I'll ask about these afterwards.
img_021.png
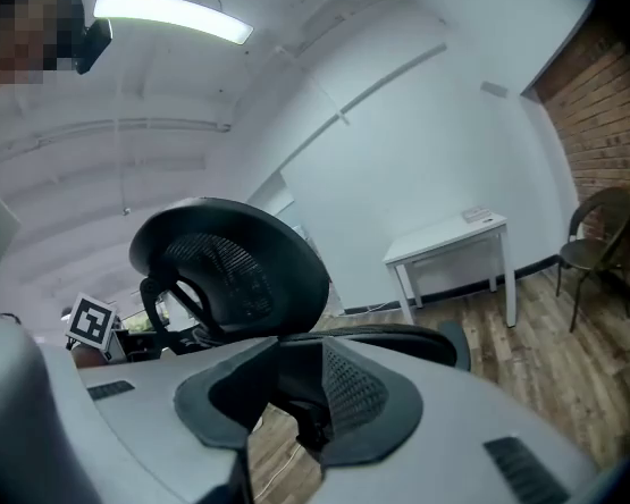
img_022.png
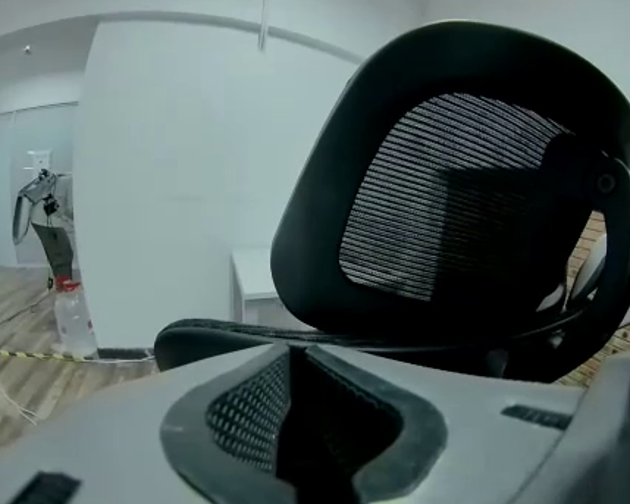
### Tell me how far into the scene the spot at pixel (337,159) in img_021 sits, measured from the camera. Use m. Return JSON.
{"estimate_m": 1.70}

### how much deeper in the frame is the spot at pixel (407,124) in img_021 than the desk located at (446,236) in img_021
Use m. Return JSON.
{"estimate_m": 0.28}

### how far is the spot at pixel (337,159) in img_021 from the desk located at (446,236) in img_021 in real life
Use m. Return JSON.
{"estimate_m": 1.30}

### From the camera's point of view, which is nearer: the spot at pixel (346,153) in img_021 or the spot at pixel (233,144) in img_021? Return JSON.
{"estimate": "spot at pixel (346,153) in img_021"}

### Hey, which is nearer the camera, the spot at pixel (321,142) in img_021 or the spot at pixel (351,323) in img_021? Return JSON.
{"estimate": "spot at pixel (321,142) in img_021"}

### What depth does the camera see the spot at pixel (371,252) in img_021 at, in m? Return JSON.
{"estimate_m": 1.84}

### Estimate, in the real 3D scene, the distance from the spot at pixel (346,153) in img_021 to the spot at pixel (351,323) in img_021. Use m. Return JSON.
{"estimate_m": 1.95}

